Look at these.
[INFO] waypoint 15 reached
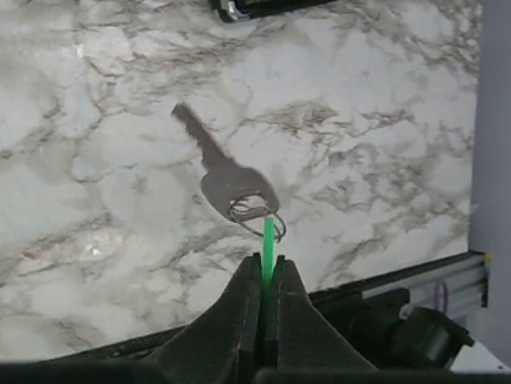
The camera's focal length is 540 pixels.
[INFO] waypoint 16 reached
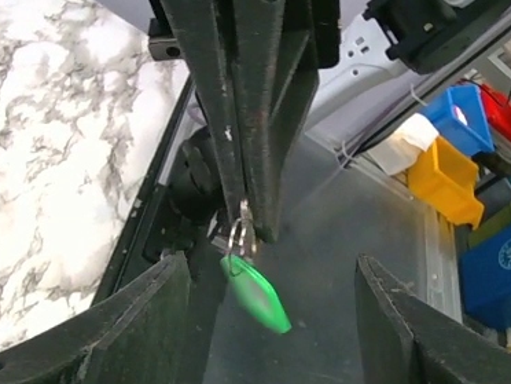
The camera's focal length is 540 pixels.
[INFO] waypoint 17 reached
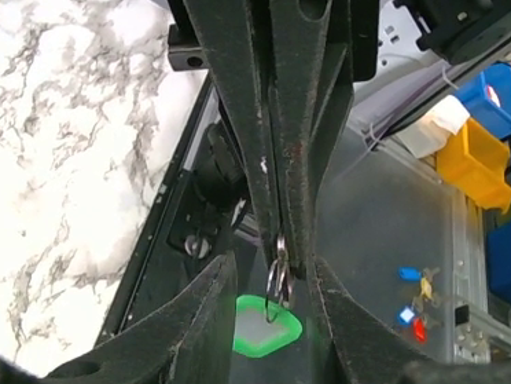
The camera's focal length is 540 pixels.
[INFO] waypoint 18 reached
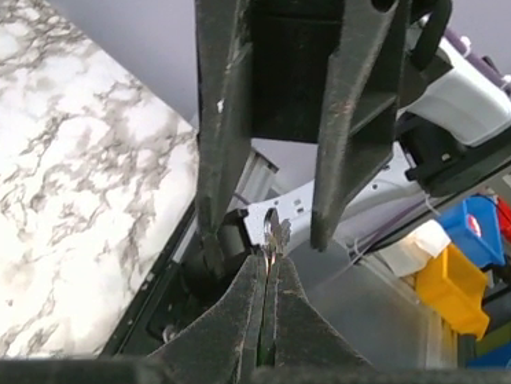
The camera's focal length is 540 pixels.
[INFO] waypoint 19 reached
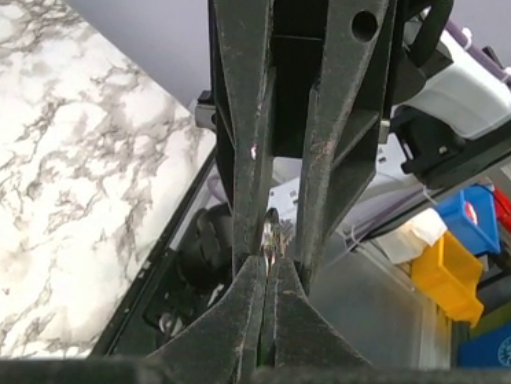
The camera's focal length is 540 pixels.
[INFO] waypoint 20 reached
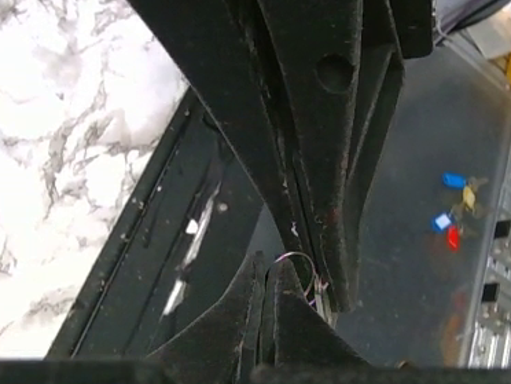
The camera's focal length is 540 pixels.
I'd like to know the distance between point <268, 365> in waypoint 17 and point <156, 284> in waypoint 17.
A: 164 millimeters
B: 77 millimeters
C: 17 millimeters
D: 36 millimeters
A
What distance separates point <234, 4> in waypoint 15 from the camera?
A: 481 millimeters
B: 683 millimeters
A
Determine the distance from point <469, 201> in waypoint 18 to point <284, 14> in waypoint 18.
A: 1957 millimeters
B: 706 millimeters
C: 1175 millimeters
C
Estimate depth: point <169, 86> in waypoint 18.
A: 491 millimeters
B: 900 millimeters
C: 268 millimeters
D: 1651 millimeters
B
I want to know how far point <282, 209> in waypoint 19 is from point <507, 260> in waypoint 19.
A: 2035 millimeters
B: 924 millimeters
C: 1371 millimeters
C
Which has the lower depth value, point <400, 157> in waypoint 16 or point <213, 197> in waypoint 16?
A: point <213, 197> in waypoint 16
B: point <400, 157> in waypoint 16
A
